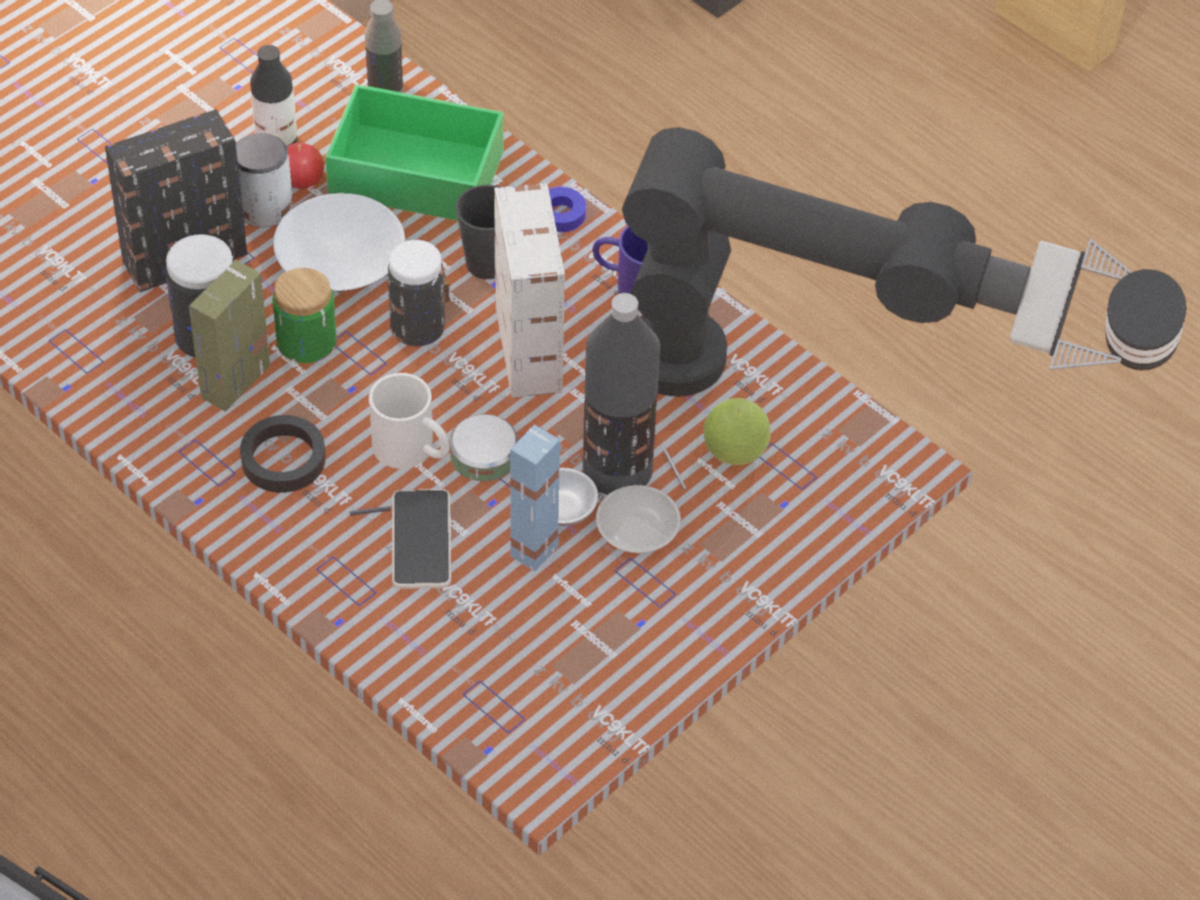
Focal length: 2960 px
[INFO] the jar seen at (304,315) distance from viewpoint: 3.70 metres
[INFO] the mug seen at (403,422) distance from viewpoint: 3.60 metres
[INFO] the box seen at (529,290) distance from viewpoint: 3.59 metres
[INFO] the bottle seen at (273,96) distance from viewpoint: 3.92 metres
